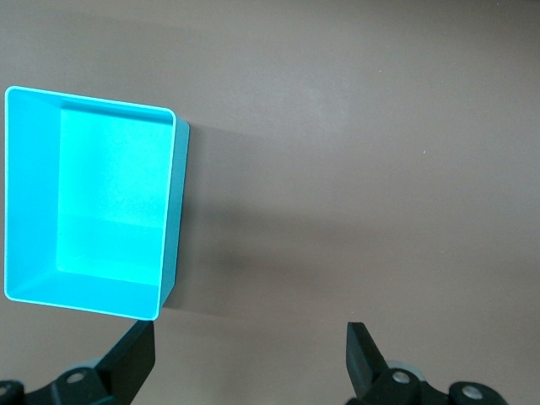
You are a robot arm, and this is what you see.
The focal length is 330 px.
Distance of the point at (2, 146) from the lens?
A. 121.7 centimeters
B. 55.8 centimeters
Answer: B.
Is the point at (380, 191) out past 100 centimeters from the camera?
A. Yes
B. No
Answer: B.
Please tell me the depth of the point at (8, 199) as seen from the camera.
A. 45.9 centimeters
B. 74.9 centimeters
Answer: A.
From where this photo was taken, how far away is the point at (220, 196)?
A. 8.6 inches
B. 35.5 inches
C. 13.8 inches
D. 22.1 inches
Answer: D.
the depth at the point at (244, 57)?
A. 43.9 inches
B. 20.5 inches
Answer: B.
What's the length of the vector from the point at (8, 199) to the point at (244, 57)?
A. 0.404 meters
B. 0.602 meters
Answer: A.
